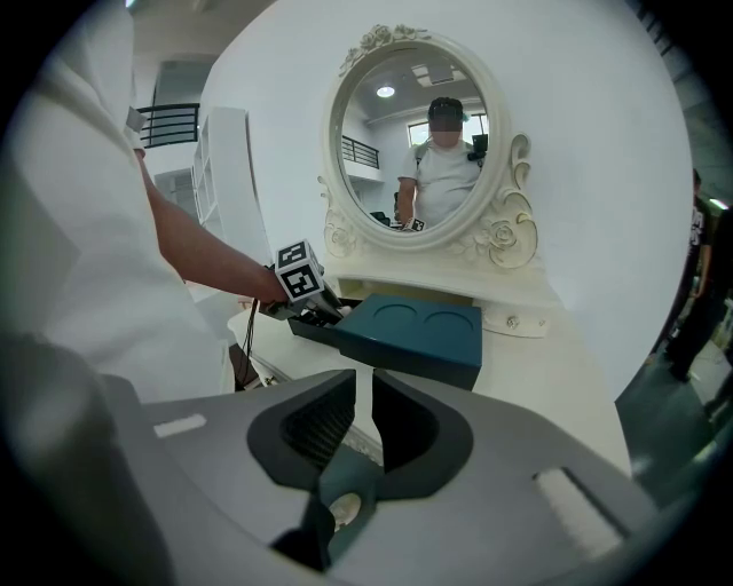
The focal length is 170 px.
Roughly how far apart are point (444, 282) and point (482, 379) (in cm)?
22.7

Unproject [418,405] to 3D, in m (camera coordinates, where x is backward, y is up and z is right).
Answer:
(-0.062, -0.048, 0.022)

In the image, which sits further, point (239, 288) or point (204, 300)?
point (204, 300)

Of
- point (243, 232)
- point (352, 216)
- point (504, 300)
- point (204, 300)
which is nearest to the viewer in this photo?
point (504, 300)

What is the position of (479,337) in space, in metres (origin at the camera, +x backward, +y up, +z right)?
(-0.231, -0.071, 0.171)

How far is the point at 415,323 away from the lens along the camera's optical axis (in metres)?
0.290

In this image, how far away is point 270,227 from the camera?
3.207 ft

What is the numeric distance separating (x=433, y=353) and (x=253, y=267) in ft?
1.048

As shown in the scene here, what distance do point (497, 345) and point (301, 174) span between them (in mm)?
882

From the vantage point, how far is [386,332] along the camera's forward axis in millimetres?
281

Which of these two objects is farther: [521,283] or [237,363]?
[237,363]

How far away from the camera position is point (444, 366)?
216 mm

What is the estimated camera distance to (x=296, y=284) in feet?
0.925

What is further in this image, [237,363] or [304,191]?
[237,363]

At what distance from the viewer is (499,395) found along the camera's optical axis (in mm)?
200

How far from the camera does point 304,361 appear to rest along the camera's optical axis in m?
0.337

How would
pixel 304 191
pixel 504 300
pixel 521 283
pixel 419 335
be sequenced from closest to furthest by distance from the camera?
pixel 419 335 → pixel 504 300 → pixel 521 283 → pixel 304 191

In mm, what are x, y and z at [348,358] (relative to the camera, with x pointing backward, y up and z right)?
(-328, -136, -35)

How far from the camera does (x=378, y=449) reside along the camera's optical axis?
18.1 cm

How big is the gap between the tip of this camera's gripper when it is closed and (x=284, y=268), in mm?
220

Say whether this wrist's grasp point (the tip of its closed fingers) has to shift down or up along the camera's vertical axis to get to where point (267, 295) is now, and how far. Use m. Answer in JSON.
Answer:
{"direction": "up", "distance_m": 0.042}

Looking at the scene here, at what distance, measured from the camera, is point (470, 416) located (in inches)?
1.98

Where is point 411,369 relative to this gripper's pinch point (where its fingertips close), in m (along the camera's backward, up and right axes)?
(-0.144, -0.070, 0.078)

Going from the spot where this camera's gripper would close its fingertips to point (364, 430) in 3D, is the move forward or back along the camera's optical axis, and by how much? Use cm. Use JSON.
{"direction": "forward", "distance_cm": 9.4}

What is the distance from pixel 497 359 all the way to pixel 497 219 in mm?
303

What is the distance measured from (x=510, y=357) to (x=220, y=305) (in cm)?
129.8

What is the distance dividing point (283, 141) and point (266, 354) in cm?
91.0
